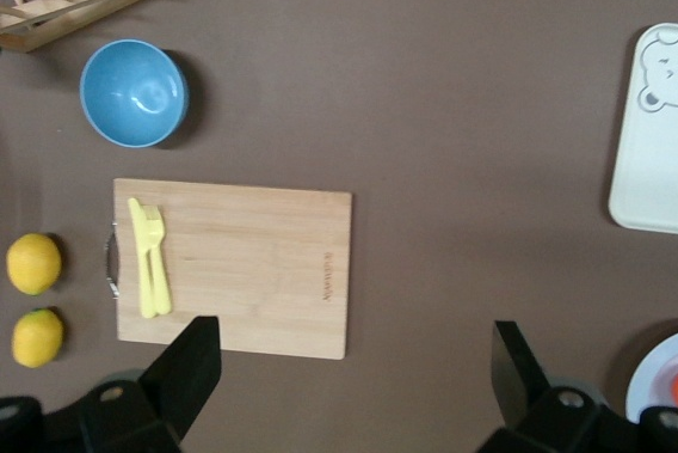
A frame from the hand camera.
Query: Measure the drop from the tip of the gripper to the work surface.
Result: To bring its tips level with the work surface, the hand must descend 469mm.
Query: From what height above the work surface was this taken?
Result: The camera is 624mm above the work surface.
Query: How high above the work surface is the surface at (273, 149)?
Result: Relative to the work surface, the height of the surface at (273, 149) is 0mm.
